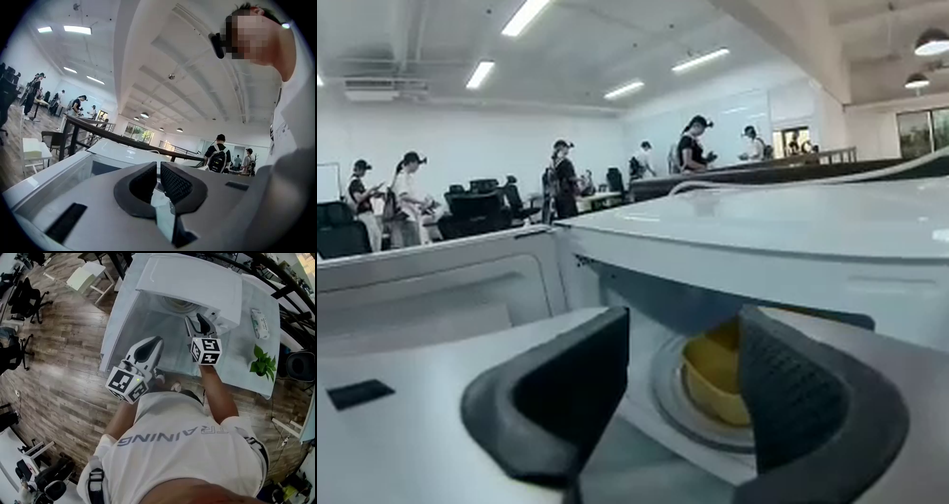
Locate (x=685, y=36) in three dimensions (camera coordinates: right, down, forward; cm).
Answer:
(89.9, -414.3, 441.1)

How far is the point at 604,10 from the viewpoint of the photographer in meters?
3.38

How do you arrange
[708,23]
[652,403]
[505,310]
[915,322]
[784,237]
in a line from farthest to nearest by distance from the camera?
[708,23] > [652,403] > [505,310] > [784,237] > [915,322]

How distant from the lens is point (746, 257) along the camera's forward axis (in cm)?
16.6

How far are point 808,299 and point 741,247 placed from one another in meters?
0.05

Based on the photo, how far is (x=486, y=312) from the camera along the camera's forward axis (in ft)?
0.96

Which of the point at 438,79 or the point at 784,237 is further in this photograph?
the point at 438,79

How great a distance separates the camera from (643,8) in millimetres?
3420

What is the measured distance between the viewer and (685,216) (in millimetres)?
284

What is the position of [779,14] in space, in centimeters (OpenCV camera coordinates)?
(125.9, -205.0, 169.5)

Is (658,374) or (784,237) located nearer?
(784,237)

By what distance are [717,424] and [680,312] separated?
0.567 ft

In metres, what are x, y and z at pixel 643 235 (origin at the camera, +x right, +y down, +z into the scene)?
(0.008, -0.013, 0.231)

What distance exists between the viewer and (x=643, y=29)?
13.407ft

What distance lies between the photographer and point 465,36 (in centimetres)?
353.5

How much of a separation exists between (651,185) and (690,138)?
7.722ft

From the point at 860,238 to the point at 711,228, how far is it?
108 millimetres

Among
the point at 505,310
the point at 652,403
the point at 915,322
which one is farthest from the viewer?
the point at 652,403

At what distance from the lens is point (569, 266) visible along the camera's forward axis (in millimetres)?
329

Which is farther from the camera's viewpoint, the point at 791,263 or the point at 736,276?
the point at 736,276

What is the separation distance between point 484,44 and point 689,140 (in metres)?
4.03

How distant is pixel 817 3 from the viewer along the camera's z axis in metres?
2.66

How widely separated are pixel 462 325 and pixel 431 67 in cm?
609.8
